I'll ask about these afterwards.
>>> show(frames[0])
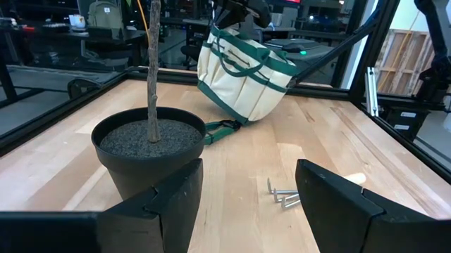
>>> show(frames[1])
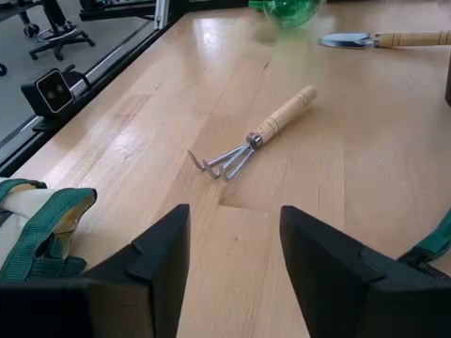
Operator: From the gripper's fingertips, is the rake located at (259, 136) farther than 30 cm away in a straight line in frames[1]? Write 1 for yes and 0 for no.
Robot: 0
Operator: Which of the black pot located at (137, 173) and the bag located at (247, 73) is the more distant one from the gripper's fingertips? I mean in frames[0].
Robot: the bag
